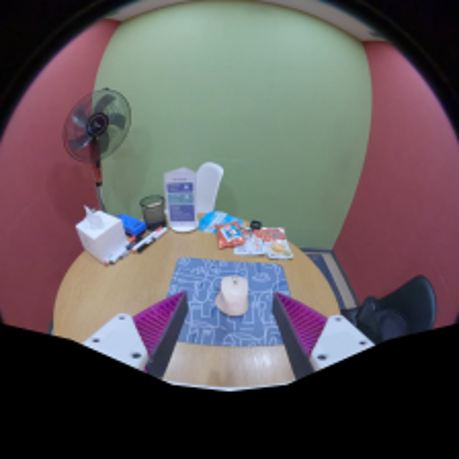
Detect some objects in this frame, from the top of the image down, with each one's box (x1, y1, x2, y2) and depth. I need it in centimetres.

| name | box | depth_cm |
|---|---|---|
| white plastic stand | [197, 162, 223, 213] | 102.0 |
| white sign stand | [164, 168, 199, 232] | 53.8 |
| white tissue box | [76, 211, 127, 262] | 42.9 |
| blue packet | [199, 211, 244, 234] | 66.2 |
| blue whiteboard eraser | [117, 213, 148, 236] | 54.0 |
| orange snack packet | [215, 221, 246, 248] | 57.4 |
| marker pen | [131, 227, 168, 252] | 57.0 |
| blue patterned placemat | [168, 258, 291, 346] | 33.9 |
| beige computer mouse | [215, 277, 248, 316] | 35.6 |
| white plastic stand | [82, 314, 148, 371] | 6.6 |
| white plastic stand | [309, 316, 375, 371] | 6.8 |

